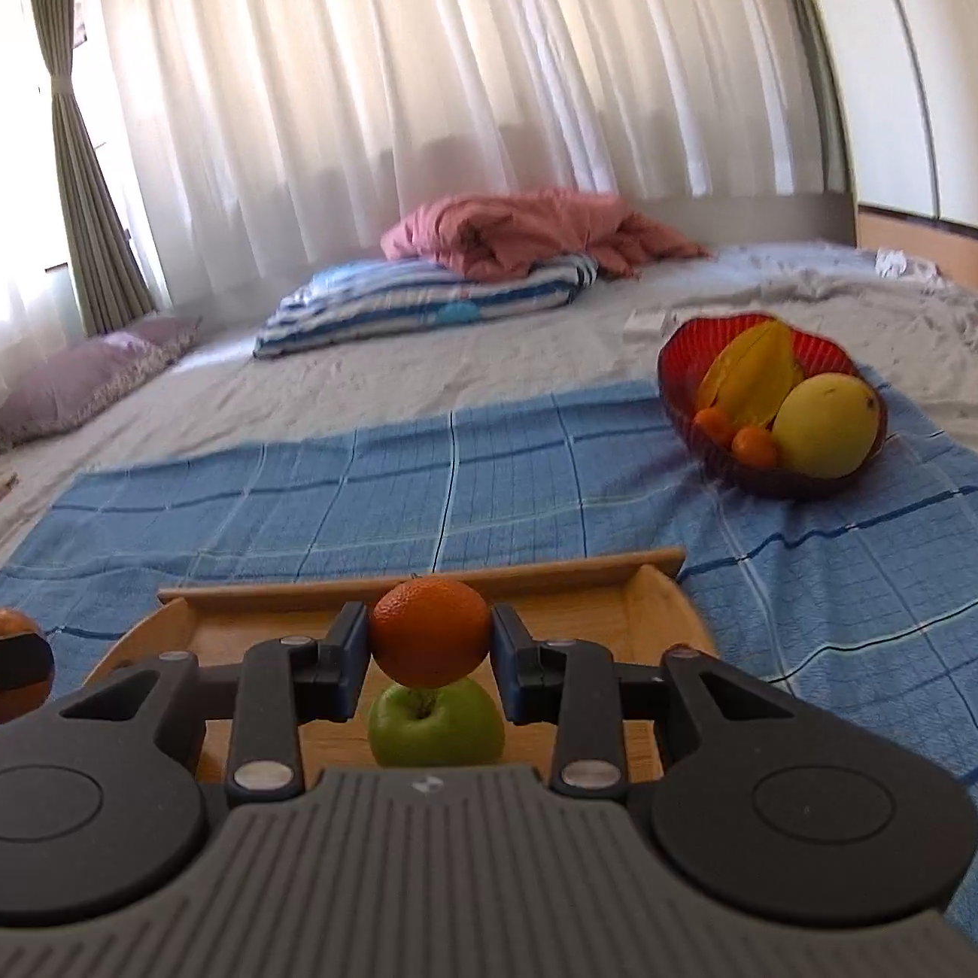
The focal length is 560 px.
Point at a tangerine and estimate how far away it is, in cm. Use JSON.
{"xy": [429, 626], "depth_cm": 12.8}
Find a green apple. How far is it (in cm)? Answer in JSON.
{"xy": [451, 724], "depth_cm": 21.3}
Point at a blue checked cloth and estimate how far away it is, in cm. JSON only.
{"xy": [889, 599], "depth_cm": 25.5}
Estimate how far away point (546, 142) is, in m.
1.34
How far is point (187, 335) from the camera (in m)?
1.54
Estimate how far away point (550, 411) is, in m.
0.56
